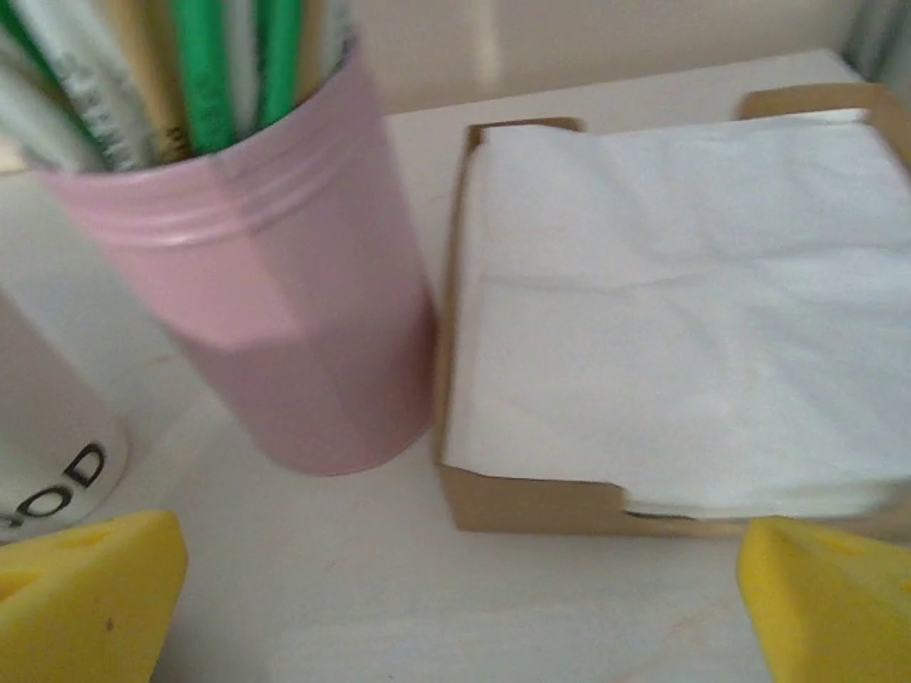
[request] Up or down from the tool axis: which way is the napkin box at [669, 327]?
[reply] In the gripper's own frame, the vertical direction toward the napkin box at [669, 327] is down.
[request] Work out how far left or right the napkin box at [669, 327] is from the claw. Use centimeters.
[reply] In the left-right direction, the napkin box at [669, 327] is displaced from the claw by 8.1 cm to the right.
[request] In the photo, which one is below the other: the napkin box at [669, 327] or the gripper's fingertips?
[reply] The gripper's fingertips appear below the napkin box at [669, 327] in the photo.
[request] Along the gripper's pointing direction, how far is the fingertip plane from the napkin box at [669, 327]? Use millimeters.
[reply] The napkin box at [669, 327] lies ahead of the gripper tips, along the gripper axis, by 127 mm.
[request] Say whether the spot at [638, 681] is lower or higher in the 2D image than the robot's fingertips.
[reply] In the 2D image, the spot at [638, 681] appears lower than the robot's fingertips.
